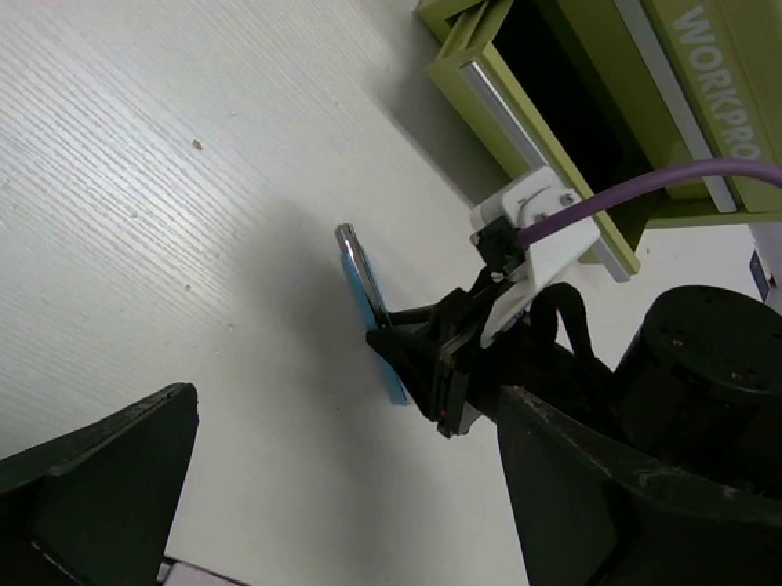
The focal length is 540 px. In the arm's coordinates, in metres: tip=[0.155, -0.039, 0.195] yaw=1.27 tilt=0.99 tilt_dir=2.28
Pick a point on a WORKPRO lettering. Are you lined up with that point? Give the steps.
WORKPRO lettering: at (702, 51)
Spot straight below the gripper: (137, 340)
Gap right in the picture ≈ 0.275 m
Gap up in the picture ≈ 0.168 m
Picture right, in the arm's axes = (cos(yaw), sin(yaw)) = (cos(1.27), sin(1.27)) = (0.296, 0.955)
Picture up, in the arm's axes = (-sin(yaw), cos(yaw)) = (-0.955, 0.296)
Move = gap right × picture right + gap up × picture up = 0.275 × (0.296, 0.955) + 0.168 × (-0.955, 0.296) = (-0.079, 0.312) m
Goal = tip + move = (0.155, -0.039) + (-0.079, 0.312) = (0.076, 0.273) m
Distance to move = √((-0.079)² + 0.312²) = 0.322 m
Lined up (within 0.02 m)? 0.322 ≥ 0.02, so no
